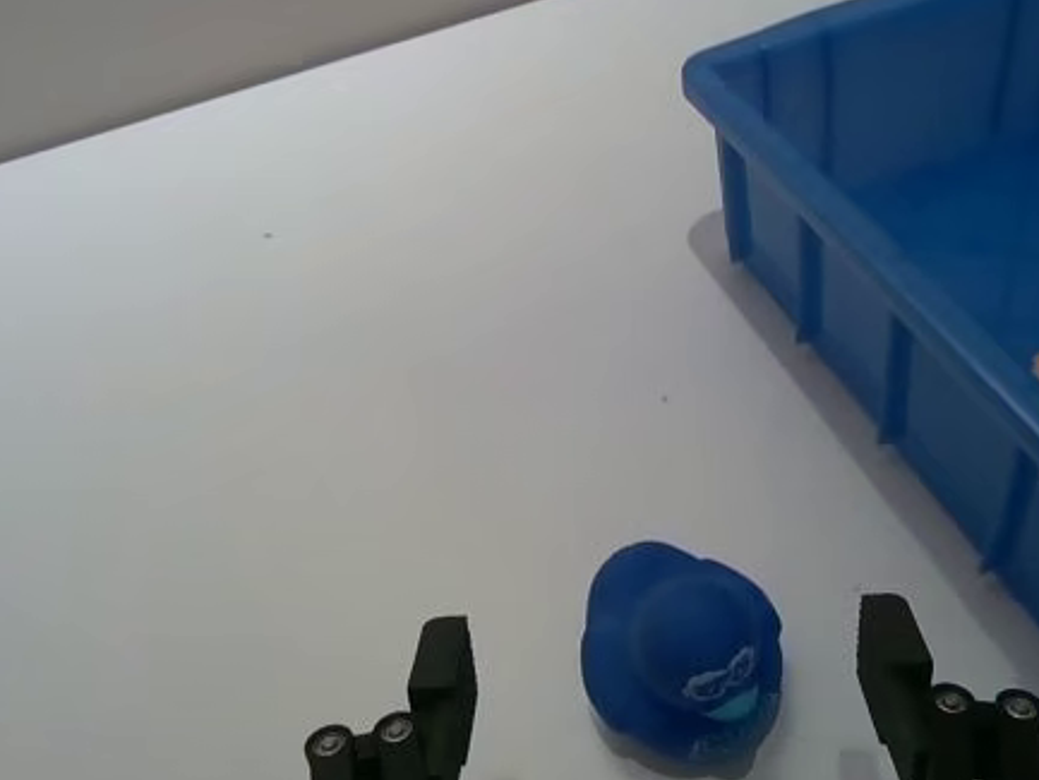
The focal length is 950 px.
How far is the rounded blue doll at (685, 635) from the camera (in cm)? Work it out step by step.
Real size ≈ 4.4 cm
Edges: (666, 761), (698, 557)
Apparent size = √((698 - 666)² + (761 - 557)²) = 206 px
Distance = focal length × real size / apparent size = 950 × 4.4 / 206 = 20.3 cm
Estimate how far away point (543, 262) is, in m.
0.351
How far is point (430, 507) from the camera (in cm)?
27.7
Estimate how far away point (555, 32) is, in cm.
48.0
